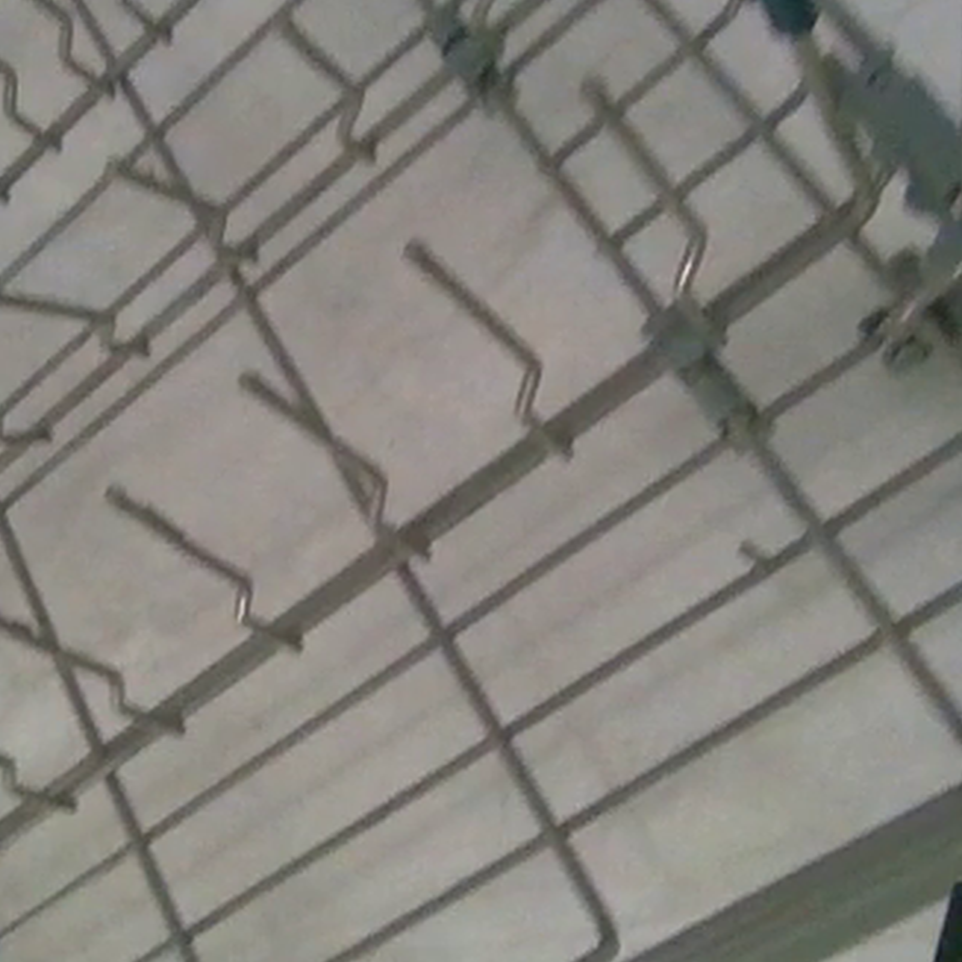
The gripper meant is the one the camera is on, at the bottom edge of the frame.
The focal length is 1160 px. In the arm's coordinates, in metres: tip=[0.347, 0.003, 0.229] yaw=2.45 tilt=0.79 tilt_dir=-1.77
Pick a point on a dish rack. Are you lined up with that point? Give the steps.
Dish rack: pixel (307, 451)
Where the gripper would land, going straight down: (747, 826)
Offset right in the picture ≈ -0.122 m
Offset up in the picture ≈ 0.110 m
Picture right, in the arm's axes = (cos(yaw), sin(yaw)) = (cos(2.45), sin(2.45)) = (-0.770, 0.638)
Picture up, in the arm's axes = (-sin(yaw), cos(yaw)) = (-0.638, -0.770)
Move = offset right · picture right + offset up · picture up = -0.122 · (-0.770, 0.638) + 0.110 · (-0.638, -0.770) = (0.024, -0.163) m
Target = tip + move = (0.347, 0.003) + (0.024, -0.163) = (0.371, -0.160) m
Length of the move = √(0.024² + (-0.163)²) = 0.165 m
Lined up (within 0.02 m)? 0.165 ≥ 0.02, so no
